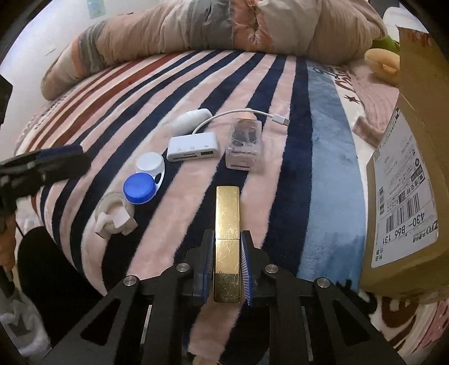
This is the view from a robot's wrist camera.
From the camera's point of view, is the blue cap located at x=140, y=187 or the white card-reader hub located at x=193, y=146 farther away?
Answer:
white card-reader hub
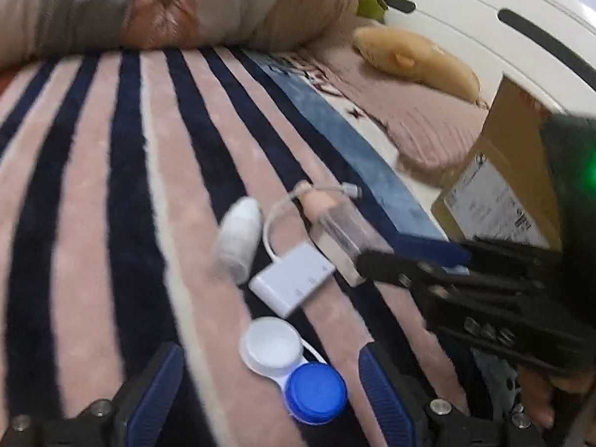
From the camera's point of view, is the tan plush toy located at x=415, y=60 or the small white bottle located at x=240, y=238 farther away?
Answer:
tan plush toy
